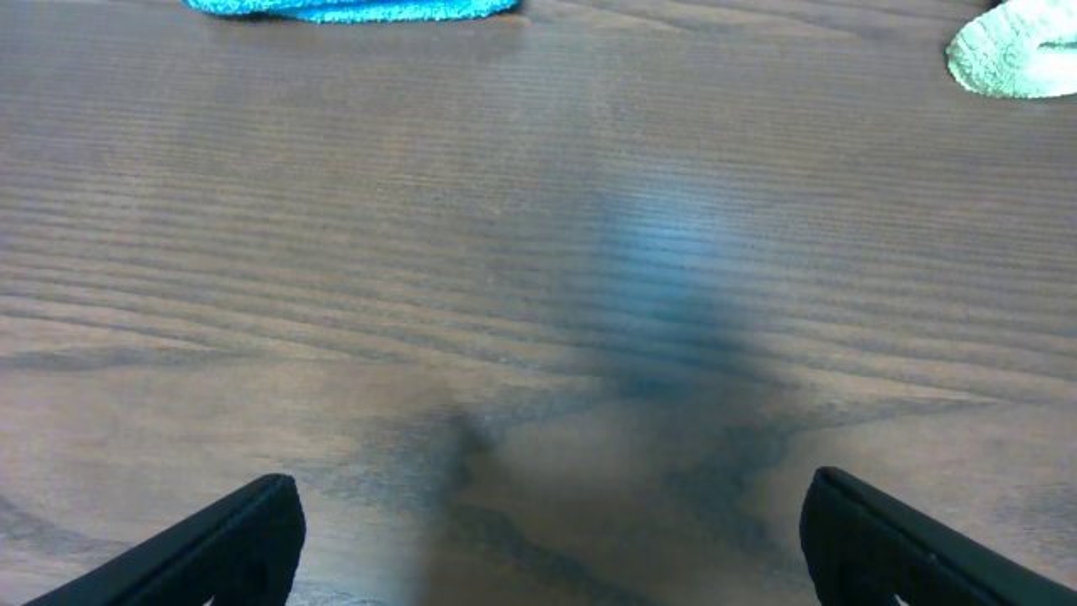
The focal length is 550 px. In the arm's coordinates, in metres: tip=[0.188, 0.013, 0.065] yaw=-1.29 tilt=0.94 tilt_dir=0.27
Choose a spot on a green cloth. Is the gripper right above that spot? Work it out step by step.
Green cloth: pixel (1012, 51)
Spot straight below the gripper: (535, 534)
Error right in the picture: about 0.207 m
Error up in the picture: about 0.196 m
Picture right, in the arm's axes = (cos(yaw), sin(yaw)) = (cos(-1.29), sin(-1.29)) = (0.277, -0.961)
Picture up, in the arm's axes = (-sin(yaw), cos(yaw)) = (0.961, 0.277)
Move = error right * picture right + error up * picture up = 0.207 * (0.277, -0.961) + 0.196 * (0.961, 0.277) = (0.246, -0.145) m
New position = tip + move = (0.188, 0.013) + (0.246, -0.145) = (0.434, -0.132) m
Length of the move = sqrt(0.246^2 + (-0.145)^2) = 0.286 m
Lined up (within 0.02 m)? 0.286 >= 0.02, so no
